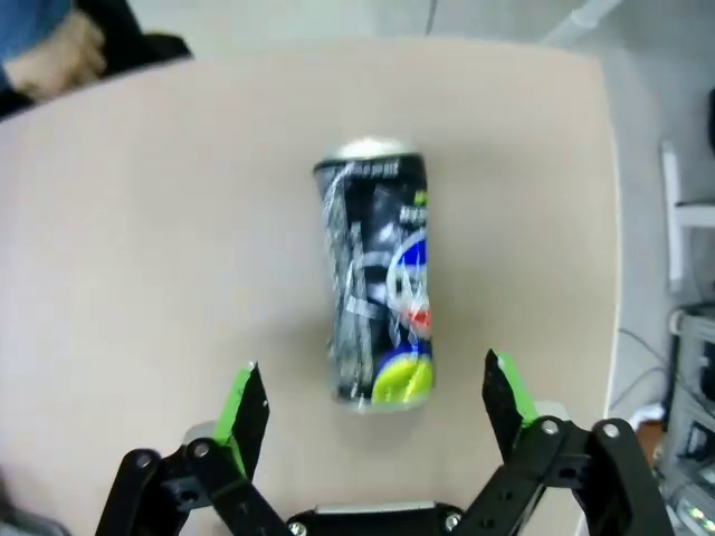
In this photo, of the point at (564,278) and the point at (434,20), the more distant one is the point at (434,20).
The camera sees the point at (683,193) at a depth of 104.2 centimeters.
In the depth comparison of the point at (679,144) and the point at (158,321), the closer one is the point at (158,321).
